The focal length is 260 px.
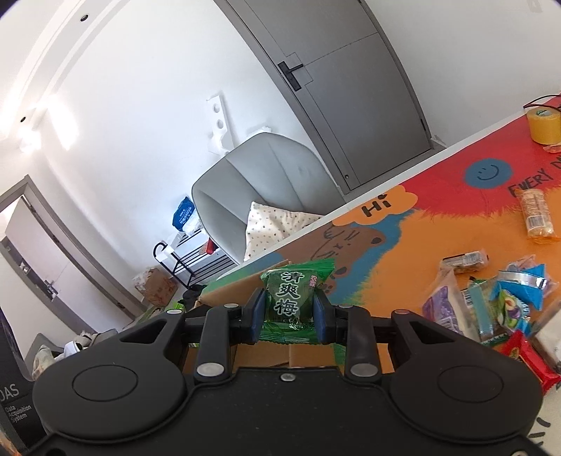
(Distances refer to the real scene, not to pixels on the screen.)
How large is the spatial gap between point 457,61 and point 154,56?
6.364ft

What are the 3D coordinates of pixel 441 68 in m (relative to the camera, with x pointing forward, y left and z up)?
(1.040, -0.839, 0.891)

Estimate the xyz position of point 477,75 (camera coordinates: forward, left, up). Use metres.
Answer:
(0.785, -0.854, 0.704)

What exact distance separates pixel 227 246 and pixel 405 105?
168.0 centimetres

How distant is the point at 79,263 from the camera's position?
2.099 metres

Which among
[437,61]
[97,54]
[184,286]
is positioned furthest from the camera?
[184,286]

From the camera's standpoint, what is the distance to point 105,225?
2161mm

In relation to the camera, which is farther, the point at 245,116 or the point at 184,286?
the point at 184,286

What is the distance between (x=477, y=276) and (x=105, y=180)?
2.561 metres

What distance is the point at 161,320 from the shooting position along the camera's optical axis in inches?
3.22

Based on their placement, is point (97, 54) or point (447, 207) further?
point (97, 54)

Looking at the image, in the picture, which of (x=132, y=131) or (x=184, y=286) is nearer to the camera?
(x=132, y=131)

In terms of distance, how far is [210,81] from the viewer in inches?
61.55

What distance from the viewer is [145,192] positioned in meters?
2.004

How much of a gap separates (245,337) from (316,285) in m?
0.050

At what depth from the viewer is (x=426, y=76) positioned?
1267mm

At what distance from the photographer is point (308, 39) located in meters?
1.418

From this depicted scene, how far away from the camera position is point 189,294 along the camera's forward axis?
210.7 centimetres

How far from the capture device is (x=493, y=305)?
190mm

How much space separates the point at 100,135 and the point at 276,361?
2.319 m

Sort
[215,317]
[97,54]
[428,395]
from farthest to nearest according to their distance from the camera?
[97,54] > [215,317] > [428,395]

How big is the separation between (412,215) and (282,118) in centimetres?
156.8

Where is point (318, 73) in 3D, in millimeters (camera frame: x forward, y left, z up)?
(1553, -207, 1080)
